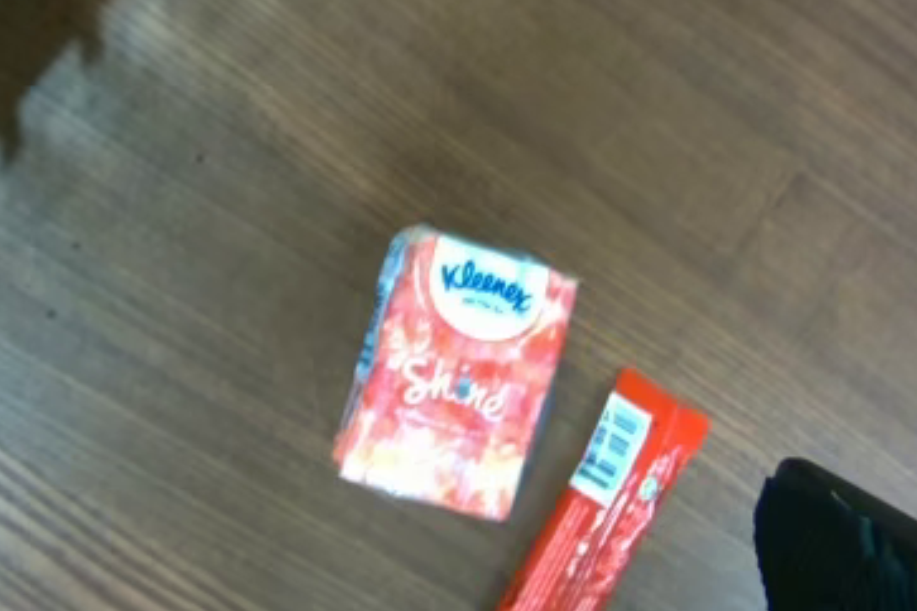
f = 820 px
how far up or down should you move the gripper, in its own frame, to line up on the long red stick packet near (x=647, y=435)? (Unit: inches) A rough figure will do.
The up/down offset of the long red stick packet near (x=647, y=435) from the tool axis, in the end effector's frame, is 4 inches down.
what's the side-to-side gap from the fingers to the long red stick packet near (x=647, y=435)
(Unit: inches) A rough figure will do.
It comes to 4 inches right.
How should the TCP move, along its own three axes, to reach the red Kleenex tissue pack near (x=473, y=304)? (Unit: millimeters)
Using the gripper's own axes, the move from the fingertips to the red Kleenex tissue pack near (x=473, y=304) is 34 millimeters right, 54 millimeters down and 130 millimeters forward.
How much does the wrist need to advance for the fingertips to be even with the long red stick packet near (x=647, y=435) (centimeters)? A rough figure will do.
The long red stick packet near (x=647, y=435) is 14 centimeters ahead.
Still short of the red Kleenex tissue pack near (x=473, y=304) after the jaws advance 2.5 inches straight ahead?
Yes.
